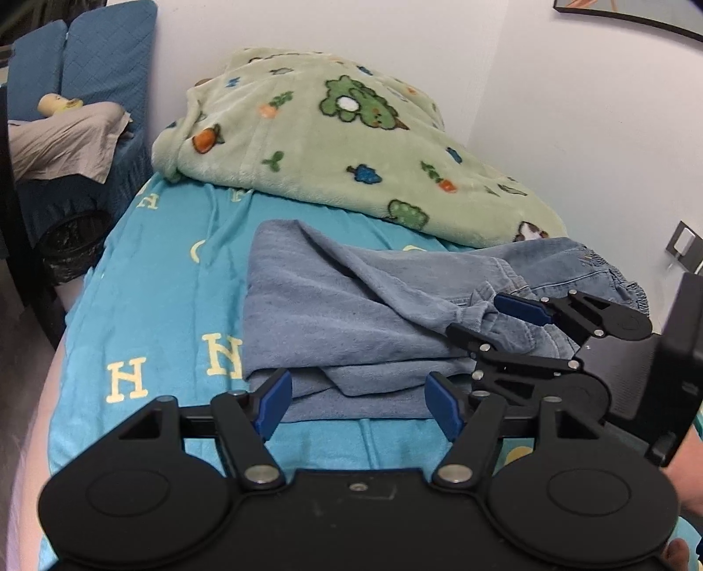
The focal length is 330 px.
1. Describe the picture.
Black gripper jaws with blue tips are in front of a folded blue denim garment on a bed with a turquoise sheet, with a pale green patterned blanket bunched up behind it.
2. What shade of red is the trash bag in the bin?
It's black, not red.
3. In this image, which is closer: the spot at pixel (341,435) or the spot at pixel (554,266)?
the spot at pixel (341,435)
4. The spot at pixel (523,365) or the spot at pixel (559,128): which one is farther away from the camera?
the spot at pixel (559,128)
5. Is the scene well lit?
Yes, it's fairly evenly lit.
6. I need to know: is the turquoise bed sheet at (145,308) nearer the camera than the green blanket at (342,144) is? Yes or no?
yes
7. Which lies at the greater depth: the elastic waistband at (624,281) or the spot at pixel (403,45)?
the spot at pixel (403,45)
